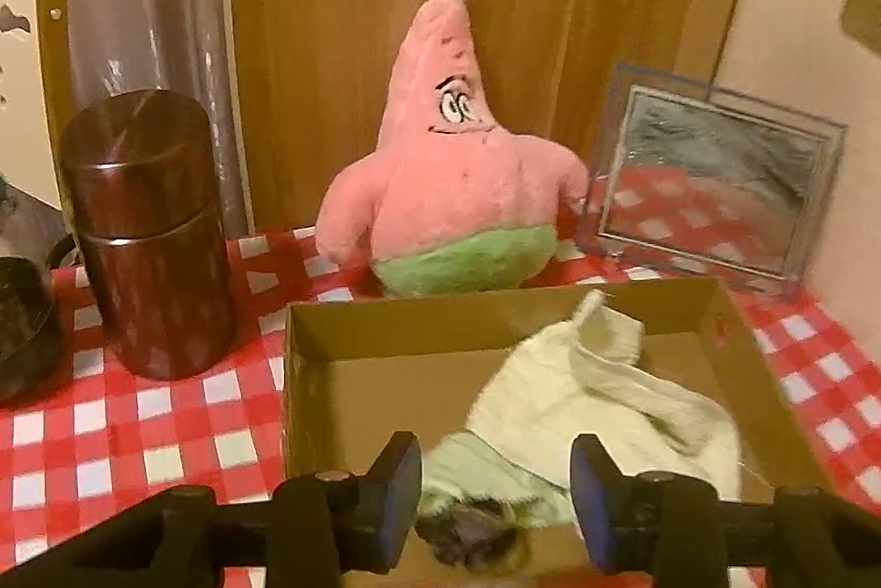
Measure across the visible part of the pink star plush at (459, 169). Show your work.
True size ~ 16.7 cm
Endpoints: (380, 129), (562, 221)
Size in the image = sqrt((562 - 380)**2 + (221 - 129)**2) = 204 px
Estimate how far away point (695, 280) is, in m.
0.510
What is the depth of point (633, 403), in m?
0.399
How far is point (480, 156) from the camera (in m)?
0.481
